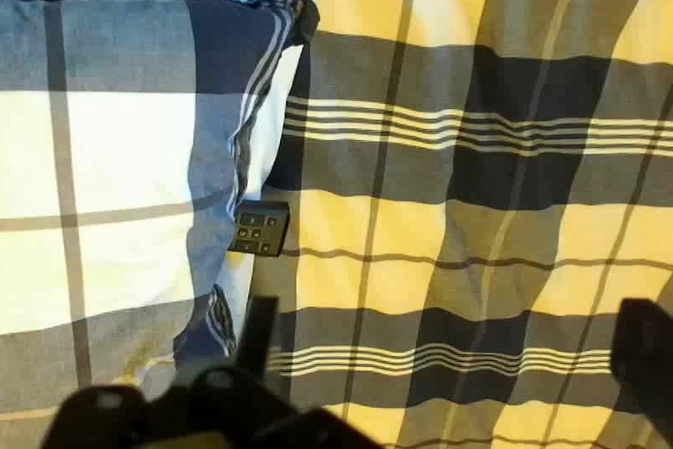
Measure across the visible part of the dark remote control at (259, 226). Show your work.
Real size ≈ 4.8 cm
Edge pixels: (255, 253), (263, 201)
Size in pixels = √((263 - 255)² + (253 - 201)²) = 53 px
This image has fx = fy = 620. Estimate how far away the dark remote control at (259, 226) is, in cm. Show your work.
Depth = focal length × real size / size in pixels = 620 × 4.8 / 53 = 56.2 cm
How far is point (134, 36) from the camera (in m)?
0.376
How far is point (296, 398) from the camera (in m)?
0.794
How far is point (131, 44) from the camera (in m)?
0.376
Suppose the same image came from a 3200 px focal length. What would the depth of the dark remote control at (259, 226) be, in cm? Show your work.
Depth = focal length × real size / size in pixels = 3200 × 4.8 / 53 = 289.8 cm
